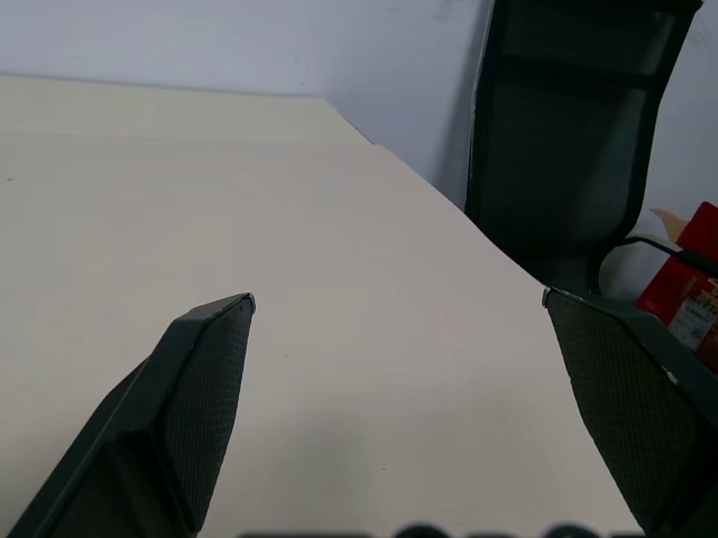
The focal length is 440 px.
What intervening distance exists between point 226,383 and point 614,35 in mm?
963

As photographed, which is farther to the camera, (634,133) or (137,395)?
(634,133)

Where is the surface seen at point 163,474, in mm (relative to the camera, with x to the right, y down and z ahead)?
(-27, 30, 63)

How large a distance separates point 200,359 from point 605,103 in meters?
0.962

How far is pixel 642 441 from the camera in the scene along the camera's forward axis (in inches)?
2.82

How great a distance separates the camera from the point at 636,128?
85.1cm

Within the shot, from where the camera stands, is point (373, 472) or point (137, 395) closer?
point (137, 395)

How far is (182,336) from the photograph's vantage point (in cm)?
7.4

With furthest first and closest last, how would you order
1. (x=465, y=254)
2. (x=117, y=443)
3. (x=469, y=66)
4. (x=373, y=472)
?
(x=469, y=66) → (x=465, y=254) → (x=373, y=472) → (x=117, y=443)

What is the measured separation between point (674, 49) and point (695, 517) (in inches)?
40.09

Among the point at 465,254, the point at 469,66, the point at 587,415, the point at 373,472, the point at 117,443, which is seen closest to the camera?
the point at 117,443

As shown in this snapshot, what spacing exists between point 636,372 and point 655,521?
0.074 ft

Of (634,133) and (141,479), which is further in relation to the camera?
(634,133)

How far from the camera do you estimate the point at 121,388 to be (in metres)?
0.066

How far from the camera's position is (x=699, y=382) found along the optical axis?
0.210ft

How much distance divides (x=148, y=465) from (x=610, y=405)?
0.078 m

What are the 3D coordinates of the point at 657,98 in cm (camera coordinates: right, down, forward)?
(57.9, -32.5, 83.3)

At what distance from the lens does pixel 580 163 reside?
85.7 centimetres

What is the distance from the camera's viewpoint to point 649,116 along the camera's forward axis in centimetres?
84.4

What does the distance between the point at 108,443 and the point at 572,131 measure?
3.087 ft

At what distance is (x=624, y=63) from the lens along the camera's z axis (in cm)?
80.5

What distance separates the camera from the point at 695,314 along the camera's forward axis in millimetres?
887

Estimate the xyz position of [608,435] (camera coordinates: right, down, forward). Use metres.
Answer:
(0.047, 0.031, 0.081)
